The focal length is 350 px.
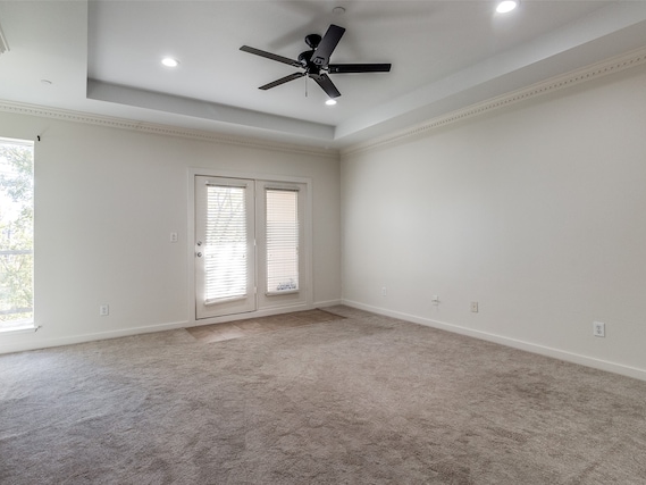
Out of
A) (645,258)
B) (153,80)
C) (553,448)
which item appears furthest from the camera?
(153,80)

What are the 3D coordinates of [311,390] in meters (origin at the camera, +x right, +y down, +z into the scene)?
(-0.09, 1.18, 2.81)

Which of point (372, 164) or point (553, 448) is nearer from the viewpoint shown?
point (553, 448)

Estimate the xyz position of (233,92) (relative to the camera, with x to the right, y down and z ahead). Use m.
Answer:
(-1.05, -1.75, 4.09)

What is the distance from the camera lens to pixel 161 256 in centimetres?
461

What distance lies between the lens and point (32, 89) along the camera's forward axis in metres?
3.42

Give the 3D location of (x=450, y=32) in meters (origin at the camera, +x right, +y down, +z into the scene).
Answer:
(1.05, -1.74, 2.95)

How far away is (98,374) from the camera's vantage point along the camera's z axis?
3117 mm

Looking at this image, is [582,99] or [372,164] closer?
[582,99]

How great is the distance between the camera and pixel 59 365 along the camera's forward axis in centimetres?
334

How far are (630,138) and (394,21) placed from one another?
221 centimetres

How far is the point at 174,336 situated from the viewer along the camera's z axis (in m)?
4.32

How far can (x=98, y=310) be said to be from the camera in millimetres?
4186

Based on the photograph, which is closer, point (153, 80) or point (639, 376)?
point (639, 376)

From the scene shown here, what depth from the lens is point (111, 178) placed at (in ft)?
14.0

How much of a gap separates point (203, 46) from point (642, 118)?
3.73m

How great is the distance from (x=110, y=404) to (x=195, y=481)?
1221 mm

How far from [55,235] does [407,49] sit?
13.8 ft

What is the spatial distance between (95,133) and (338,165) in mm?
3647

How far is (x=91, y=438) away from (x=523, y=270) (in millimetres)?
3991

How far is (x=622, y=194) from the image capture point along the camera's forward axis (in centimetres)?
308

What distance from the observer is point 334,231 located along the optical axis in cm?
619

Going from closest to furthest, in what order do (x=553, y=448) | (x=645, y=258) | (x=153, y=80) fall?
1. (x=553, y=448)
2. (x=645, y=258)
3. (x=153, y=80)
